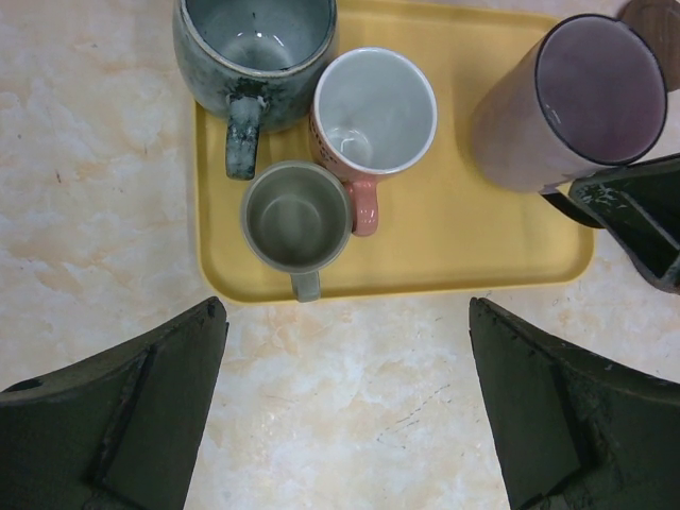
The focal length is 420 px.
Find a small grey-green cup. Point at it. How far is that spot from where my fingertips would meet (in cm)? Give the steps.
Where the fingertips would meet: at (348, 309), depth ~ 14.9 cm
Small grey-green cup: at (298, 216), depth ~ 29.1 cm
Ahead = object depth - fingertip depth = 29.1 - 14.9 = 14.2 cm
Right of the fingertips ~ -3.4 cm
Down from the fingertips ~ -4.7 cm
Total distance = sqrt(ahead**2 + right**2 + down**2) = sqrt(14.2**2 + (-3.4)**2 + (-4.7)**2) = 15.3 cm
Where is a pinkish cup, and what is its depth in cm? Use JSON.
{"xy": [375, 112], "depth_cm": 27.1}
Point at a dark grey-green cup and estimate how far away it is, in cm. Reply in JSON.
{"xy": [255, 43], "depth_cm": 28.5}
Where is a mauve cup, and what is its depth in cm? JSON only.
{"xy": [579, 106], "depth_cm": 28.4}
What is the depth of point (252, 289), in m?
0.29
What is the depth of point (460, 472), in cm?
31.4
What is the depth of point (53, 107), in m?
0.27
